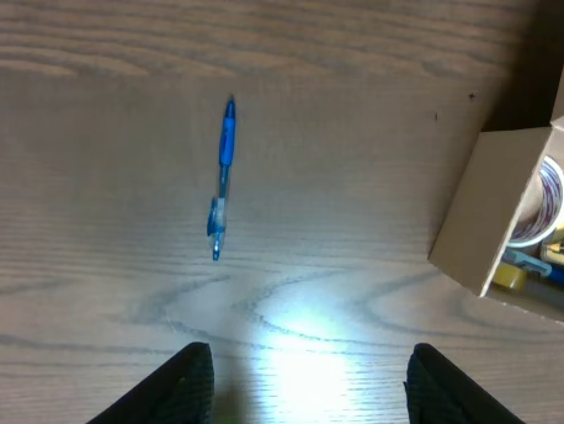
<question>The gripper needs to line up with the blue pen at (218, 217); what side-to-side move does that take? Answer in centimeters. Answer in a sentence.</question>
<answer>For the fingers to line up with the blue pen at (218, 217), the hand should shift 8.0 cm to the left.</answer>
<question>How far away does the blue pen at (218, 217) sit from the point where this was shot? Answer in centimeters. Answer in a sentence.</question>
<answer>In this image, the depth of the blue pen at (218, 217) is roughly 36.6 cm.</answer>
